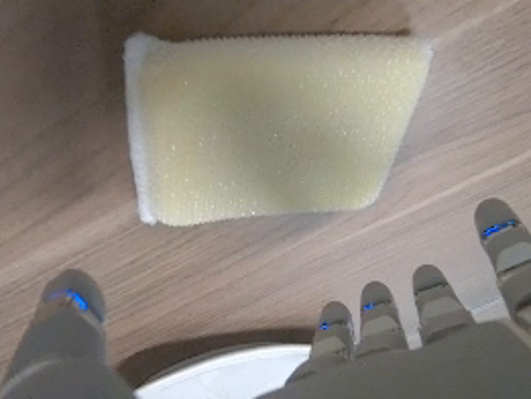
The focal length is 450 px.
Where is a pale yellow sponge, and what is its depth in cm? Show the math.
Pixel: (269, 117)
Edge pixels: (129, 130), (403, 130)
Size in pixels = 403 - 129 = 274 px
Actual size ~ 10.4 cm
Distance from the camera = focal length * actual size / size in pixels = 450 * 10.4 / 274 = 17.1 cm
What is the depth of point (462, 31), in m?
0.173
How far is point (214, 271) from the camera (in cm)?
25.8
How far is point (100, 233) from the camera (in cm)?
20.5
